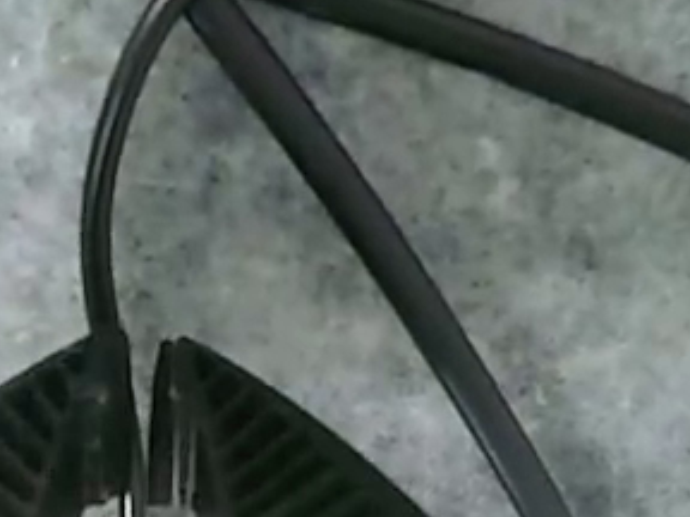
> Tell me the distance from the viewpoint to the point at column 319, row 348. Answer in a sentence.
The camera sees the point at column 319, row 348 at a depth of 5.3 inches.
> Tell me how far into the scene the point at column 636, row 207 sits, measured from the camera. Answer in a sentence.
The camera is separated from the point at column 636, row 207 by 5.1 inches.
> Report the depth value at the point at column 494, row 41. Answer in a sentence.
The camera sees the point at column 494, row 41 at a depth of 4.6 inches.
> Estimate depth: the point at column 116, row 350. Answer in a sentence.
Along the camera's viewing axis, the point at column 116, row 350 is 4.7 inches out.
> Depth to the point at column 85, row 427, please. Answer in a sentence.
The camera's distance to the point at column 85, row 427 comes out to 4.4 inches.
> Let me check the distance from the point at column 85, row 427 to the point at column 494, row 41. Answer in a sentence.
From the point at column 85, row 427 to the point at column 494, row 41 it is 2.3 inches.
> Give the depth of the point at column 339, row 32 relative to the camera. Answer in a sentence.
Looking through the camera, the point at column 339, row 32 is about 4.7 inches away.
